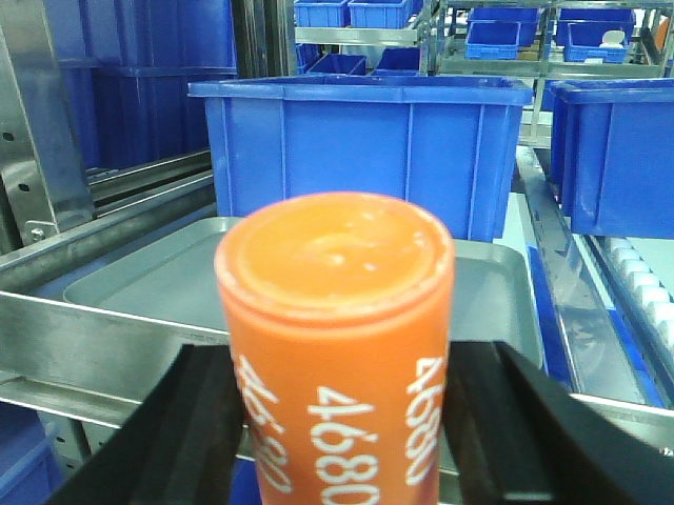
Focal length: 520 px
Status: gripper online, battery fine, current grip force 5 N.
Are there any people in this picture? No, I can't see any people here.
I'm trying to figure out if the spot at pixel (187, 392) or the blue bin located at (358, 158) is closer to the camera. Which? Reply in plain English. In the depth comparison of the spot at pixel (187, 392) and the blue bin located at (358, 158), the closer one is the spot at pixel (187, 392).
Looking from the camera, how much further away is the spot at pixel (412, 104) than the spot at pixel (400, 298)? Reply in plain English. The difference in camera distance, the spot at pixel (412, 104) minus the spot at pixel (400, 298), is 42.9cm.
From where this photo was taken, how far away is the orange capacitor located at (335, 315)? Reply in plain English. Measured from the camera, the orange capacitor located at (335, 315) is 8.0cm away.
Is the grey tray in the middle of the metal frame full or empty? The part of the grey tray that I can see looks empty.
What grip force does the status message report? The status message reports a grip force of 5 N.
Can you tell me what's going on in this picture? An orange cylinder with white numbers printed on it is right in front of the camera, with dark gripper fingers on either side. Behind it, a grey tray sits on a metal frame. Blue plastic bins stand around it, with more on racks at the back.
